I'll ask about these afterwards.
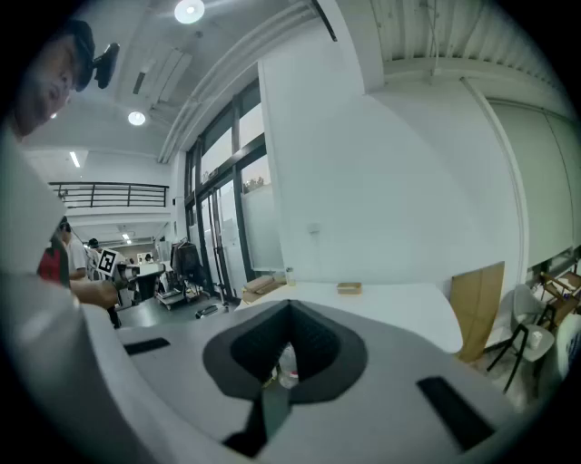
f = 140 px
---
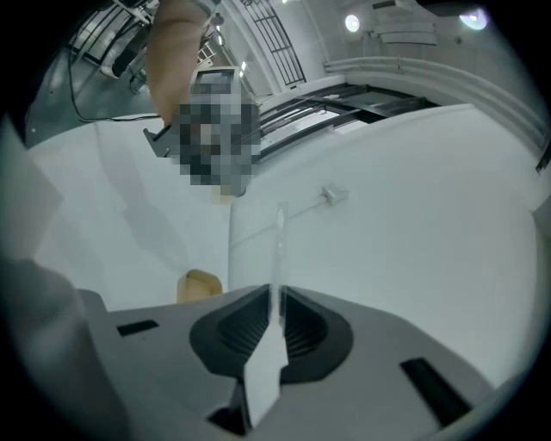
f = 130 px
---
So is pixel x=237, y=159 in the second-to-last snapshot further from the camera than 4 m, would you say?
nope
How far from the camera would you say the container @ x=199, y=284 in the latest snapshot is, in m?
approximately 0.28 m
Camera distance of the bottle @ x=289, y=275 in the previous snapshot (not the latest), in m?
approximately 1.24 m
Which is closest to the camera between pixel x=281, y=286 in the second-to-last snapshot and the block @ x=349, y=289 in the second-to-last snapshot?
the block @ x=349, y=289 in the second-to-last snapshot
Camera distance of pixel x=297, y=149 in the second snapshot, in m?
approximately 1.54 m
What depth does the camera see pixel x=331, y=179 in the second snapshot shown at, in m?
approximately 0.59 m
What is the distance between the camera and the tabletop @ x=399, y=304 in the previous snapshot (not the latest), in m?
approximately 0.58 m
